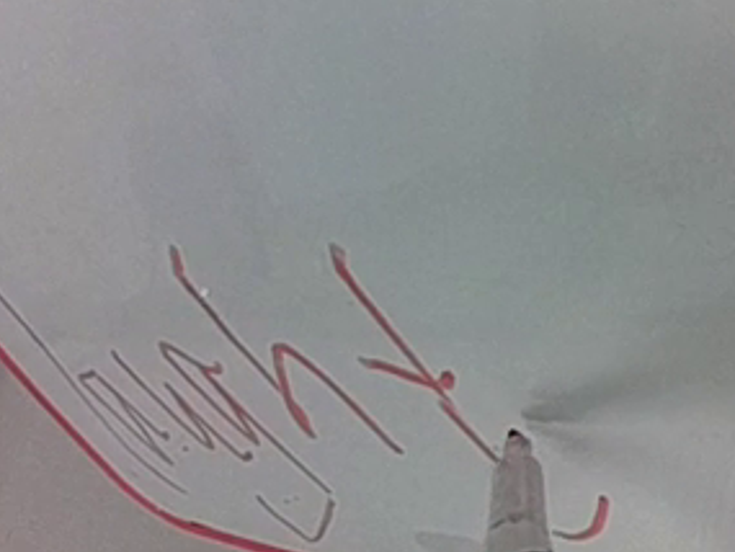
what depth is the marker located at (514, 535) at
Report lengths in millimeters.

114 millimeters

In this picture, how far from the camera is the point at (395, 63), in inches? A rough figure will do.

4 inches

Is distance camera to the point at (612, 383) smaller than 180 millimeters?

yes

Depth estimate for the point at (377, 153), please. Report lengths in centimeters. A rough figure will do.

12 centimeters

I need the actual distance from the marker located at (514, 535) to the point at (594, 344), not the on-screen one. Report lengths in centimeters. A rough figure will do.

3 centimeters

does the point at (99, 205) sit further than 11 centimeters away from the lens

yes

